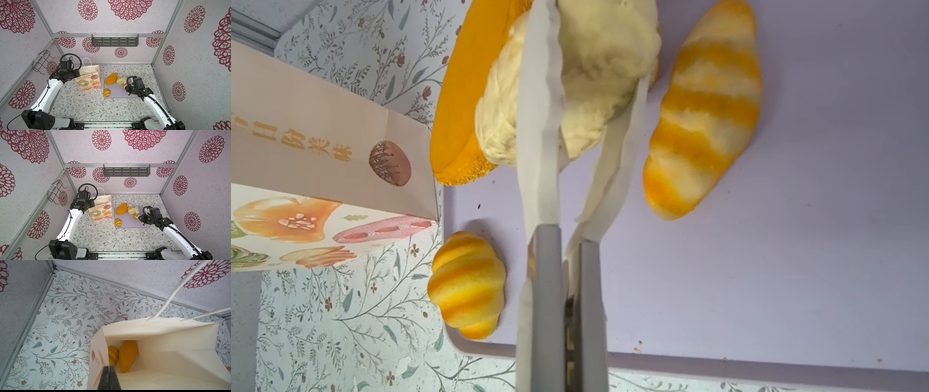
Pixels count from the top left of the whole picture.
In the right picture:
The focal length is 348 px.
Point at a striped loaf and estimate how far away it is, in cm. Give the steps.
Pixel: (705, 106)
Edge pixels: (664, 97), (756, 124)
Apparent size = sqrt((756 - 664)^2 + (124 - 97)^2) = 96 px
Physical size: about 5.7 cm
Distance = focal length * physical size / apparent size = 348 * 5.7 / 96 = 20.7 cm
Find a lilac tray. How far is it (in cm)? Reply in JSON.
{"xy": [850, 260], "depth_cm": 19.2}
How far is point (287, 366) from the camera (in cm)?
52.6
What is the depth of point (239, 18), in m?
0.641
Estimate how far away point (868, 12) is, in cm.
19.6
